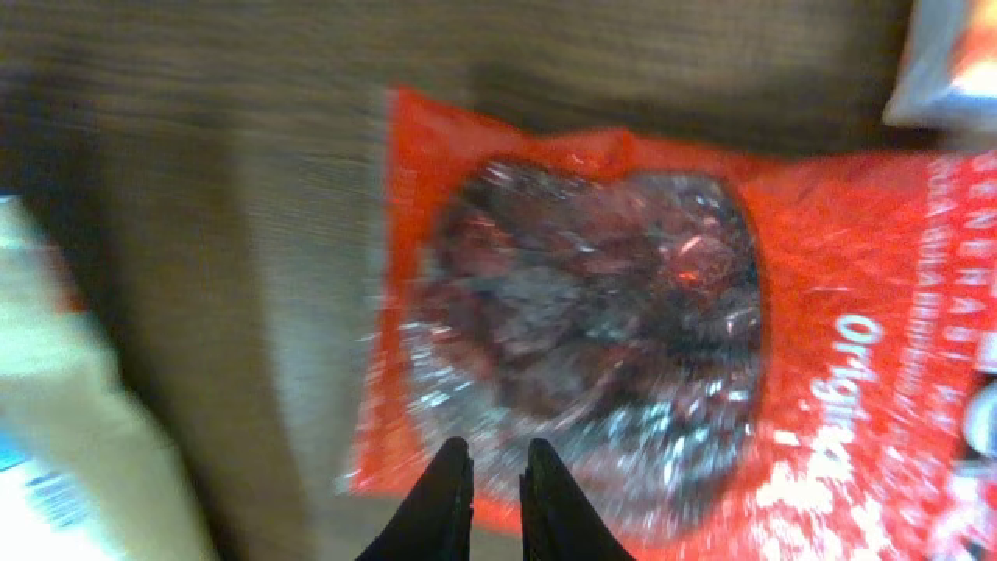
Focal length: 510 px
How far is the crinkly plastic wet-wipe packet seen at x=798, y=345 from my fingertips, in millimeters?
Looks like 60 mm.
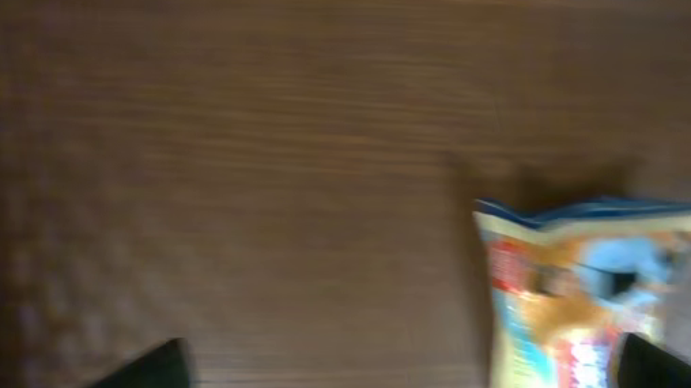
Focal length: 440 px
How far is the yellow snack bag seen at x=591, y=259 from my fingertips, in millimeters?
Looks like 180 mm.
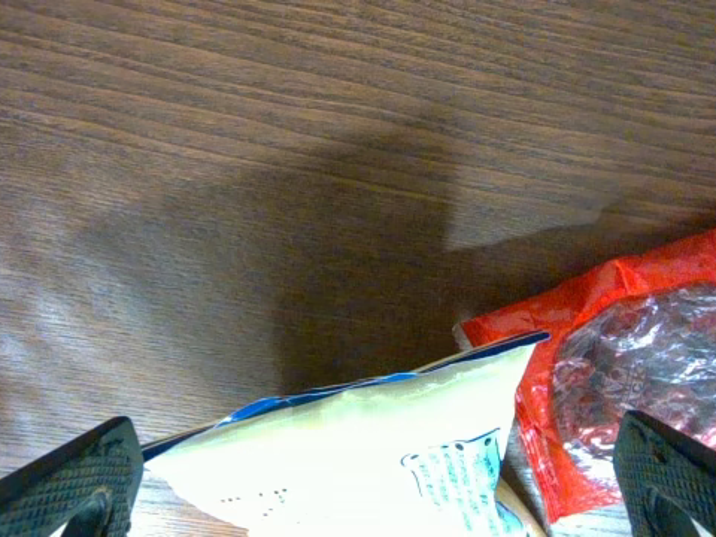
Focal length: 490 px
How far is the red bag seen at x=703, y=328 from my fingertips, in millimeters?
Looks like 126 mm.
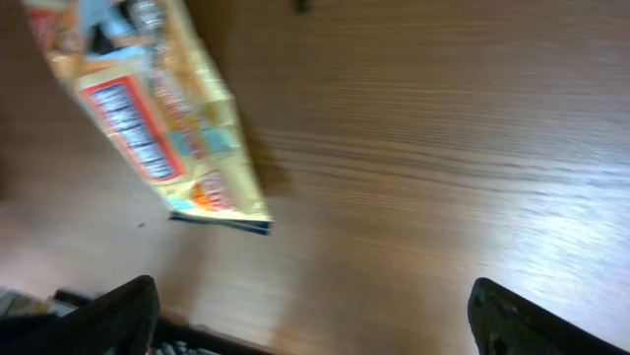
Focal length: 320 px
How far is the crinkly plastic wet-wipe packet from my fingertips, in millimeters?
Looks like 195 mm.
